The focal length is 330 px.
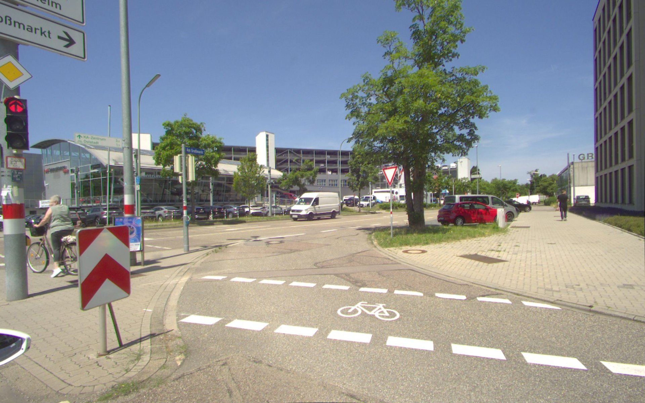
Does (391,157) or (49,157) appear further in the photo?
(49,157)

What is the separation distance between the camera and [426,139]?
1315 centimetres

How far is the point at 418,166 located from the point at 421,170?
1.66 feet

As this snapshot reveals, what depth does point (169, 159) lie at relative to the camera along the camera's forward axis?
26003mm

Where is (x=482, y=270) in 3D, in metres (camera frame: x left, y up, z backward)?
(-3.77, -1.41, -7.77)

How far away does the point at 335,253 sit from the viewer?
10709mm

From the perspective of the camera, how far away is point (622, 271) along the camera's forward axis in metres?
7.07

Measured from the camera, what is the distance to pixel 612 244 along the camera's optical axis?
10.4 metres

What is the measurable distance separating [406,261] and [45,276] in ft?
28.6

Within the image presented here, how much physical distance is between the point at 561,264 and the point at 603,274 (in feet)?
3.37

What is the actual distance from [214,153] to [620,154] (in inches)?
1397

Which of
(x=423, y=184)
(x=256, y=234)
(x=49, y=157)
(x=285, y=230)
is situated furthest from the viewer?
(x=49, y=157)

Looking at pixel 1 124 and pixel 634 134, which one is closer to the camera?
pixel 1 124

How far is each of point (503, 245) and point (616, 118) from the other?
32022mm

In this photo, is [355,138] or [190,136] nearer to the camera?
[355,138]

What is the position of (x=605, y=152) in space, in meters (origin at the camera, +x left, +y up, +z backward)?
(-31.29, 5.82, -36.45)

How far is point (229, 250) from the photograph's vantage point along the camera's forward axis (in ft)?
37.7

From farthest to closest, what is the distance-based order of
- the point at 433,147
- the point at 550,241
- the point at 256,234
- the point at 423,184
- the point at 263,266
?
the point at 256,234 > the point at 423,184 > the point at 433,147 > the point at 550,241 > the point at 263,266

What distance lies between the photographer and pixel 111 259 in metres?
3.39

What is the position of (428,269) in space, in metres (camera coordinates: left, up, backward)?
(-2.59, -1.46, -8.12)

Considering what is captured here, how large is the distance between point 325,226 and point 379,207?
3630 centimetres

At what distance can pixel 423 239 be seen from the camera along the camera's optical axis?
12.5 meters

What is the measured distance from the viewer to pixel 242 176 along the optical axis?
36.8 m
